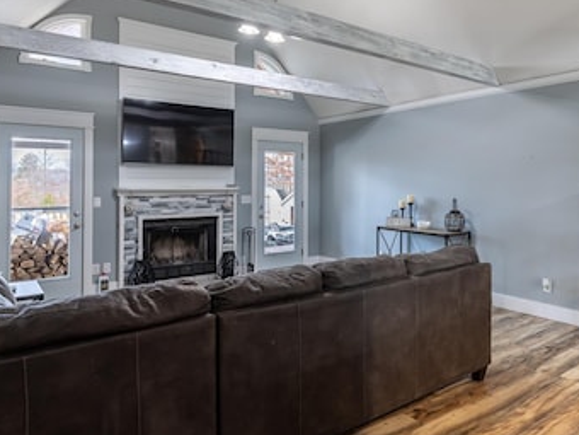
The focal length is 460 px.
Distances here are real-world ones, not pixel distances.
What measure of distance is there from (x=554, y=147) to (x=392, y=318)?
287 cm

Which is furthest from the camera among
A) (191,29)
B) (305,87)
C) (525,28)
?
(191,29)

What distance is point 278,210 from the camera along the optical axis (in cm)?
751

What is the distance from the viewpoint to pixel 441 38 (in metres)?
4.68

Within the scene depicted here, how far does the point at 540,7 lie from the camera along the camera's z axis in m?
3.63

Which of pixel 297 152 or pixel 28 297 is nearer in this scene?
pixel 28 297

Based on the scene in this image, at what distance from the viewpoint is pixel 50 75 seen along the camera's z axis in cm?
594

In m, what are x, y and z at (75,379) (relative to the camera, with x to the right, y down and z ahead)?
(-0.68, 0.53, 1.76)

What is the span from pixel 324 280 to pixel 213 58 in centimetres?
513

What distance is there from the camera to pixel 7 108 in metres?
5.72

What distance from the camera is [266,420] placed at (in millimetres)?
2146

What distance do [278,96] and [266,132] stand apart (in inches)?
24.6

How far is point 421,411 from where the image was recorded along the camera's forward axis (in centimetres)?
268

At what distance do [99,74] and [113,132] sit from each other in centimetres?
71

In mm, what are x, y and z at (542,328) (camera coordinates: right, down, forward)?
(2369, 1047, 3982)

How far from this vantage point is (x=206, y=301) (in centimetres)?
203

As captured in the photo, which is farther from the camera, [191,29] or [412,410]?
[191,29]

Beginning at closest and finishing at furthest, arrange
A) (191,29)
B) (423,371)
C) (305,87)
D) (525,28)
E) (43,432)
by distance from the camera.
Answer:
(43,432), (423,371), (525,28), (305,87), (191,29)

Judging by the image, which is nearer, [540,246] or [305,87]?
[540,246]

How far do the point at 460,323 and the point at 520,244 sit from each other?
219cm

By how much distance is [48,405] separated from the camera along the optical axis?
5.66 ft

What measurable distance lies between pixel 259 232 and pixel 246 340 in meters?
5.26

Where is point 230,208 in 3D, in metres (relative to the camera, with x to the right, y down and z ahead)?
(-0.77, -0.14, 6.93)
